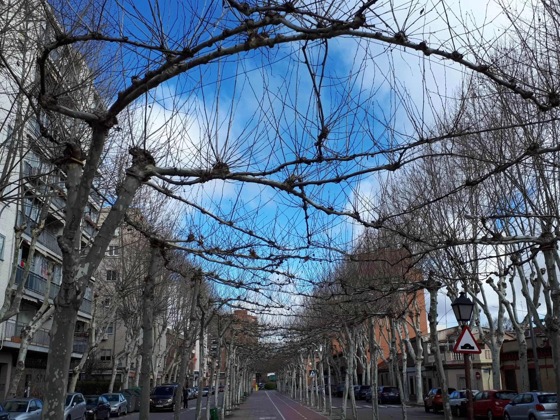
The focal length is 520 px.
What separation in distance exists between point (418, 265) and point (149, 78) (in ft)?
37.9

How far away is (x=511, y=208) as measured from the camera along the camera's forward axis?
1255 cm

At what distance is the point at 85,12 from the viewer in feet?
26.7

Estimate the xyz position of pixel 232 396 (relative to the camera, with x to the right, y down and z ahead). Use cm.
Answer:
(-375, 1469, 4084)

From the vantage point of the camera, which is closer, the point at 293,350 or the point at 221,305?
the point at 221,305

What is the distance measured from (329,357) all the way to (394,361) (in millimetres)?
14524

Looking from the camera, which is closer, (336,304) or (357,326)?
(336,304)

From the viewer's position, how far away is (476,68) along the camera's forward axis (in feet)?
19.2

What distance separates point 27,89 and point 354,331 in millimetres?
20241

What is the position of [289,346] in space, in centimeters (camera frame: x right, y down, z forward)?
(70, 949, 3619)

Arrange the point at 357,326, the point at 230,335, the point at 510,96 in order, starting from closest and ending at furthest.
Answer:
1. the point at 510,96
2. the point at 357,326
3. the point at 230,335

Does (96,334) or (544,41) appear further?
(96,334)

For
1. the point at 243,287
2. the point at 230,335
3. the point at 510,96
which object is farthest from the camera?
the point at 230,335

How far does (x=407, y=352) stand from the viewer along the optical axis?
56.8 m

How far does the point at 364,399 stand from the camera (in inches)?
2152

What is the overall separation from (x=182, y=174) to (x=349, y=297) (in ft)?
45.1

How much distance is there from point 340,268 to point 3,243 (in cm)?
1776

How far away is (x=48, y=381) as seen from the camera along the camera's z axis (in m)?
5.12

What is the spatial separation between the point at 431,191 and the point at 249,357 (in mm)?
44485

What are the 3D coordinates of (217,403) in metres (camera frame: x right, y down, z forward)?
(-3.68, 11.42, 30.61)

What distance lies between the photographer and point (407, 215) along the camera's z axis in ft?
44.9

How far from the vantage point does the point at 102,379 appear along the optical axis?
50.3 meters

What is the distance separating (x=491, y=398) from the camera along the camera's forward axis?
25484 mm
